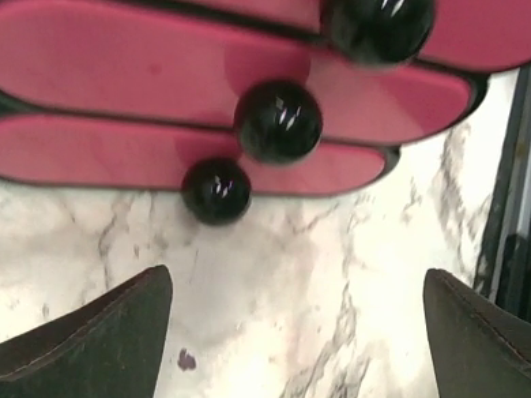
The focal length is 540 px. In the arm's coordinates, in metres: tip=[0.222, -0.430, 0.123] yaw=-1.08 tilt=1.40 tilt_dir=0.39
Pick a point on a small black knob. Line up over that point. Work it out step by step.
Small black knob: pixel (278, 119)
Going straight down, the gripper lands at: (183, 360)
Offset right in the image ≈ -0.007 m (as if seen from straight overhead; perspective puts the point's pixel right of the landing spot)
Offset up in the image ≈ 0.055 m
Image right, in the arm's axes = (cos(yaw), sin(yaw)) = (cos(-1.08), sin(-1.08)) = (0.471, -0.882)
Image up, in the arm's axes = (-sin(yaw), cos(yaw)) = (0.882, 0.471)
Move = offset right · image right + offset up · image up = -0.007 · (0.471, -0.882) + 0.055 · (0.882, 0.471) = (0.045, 0.032) m
New position = tip + move = (0.222, -0.430) + (0.045, 0.032) = (0.267, -0.398) m
Length of the move = √(0.045² + 0.032²) = 0.055 m
Lined up already (within 0.02 m)? 0.055 ≥ 0.02, so no
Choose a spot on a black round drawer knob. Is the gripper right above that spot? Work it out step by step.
Black round drawer knob: pixel (377, 2)
Going straight down, the gripper lands at: (183, 360)
Offset right in the image ≈ -0.008 m (as if seen from straight overhead; perspective puts the point's pixel right of the landing spot)
Offset up in the image ≈ 0.052 m
Image right, in the arm's axes = (cos(yaw), sin(yaw)) = (cos(-1.08), sin(-1.08)) = (0.471, -0.882)
Image up, in the arm's axes = (-sin(yaw), cos(yaw)) = (0.882, 0.471)
Move = offset right · image right + offset up · image up = -0.008 · (0.471, -0.882) + 0.052 · (0.882, 0.471) = (0.042, 0.032) m
New position = tip + move = (0.222, -0.430) + (0.042, 0.032) = (0.264, -0.398) m
Length of the move = √(0.042² + 0.032²) = 0.053 m
Lined up (within 0.02 m)? 0.053 ≥ 0.02, so no
